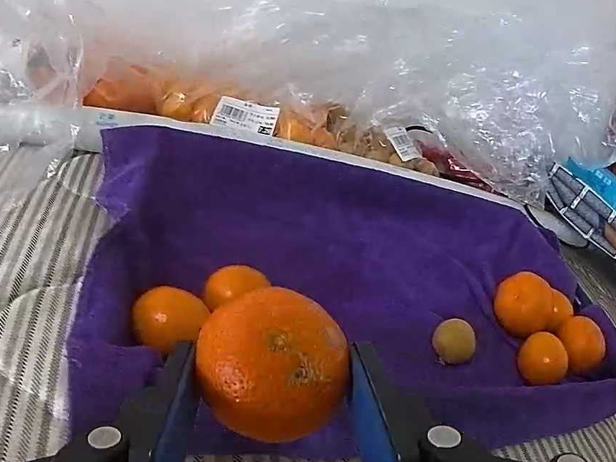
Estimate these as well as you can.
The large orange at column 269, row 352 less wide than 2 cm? nope
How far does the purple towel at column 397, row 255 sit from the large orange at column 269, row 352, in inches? About 8.6 in, straight-line.
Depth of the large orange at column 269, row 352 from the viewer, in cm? About 10.2 cm.
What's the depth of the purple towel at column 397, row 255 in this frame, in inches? 11.8 in, roughly.
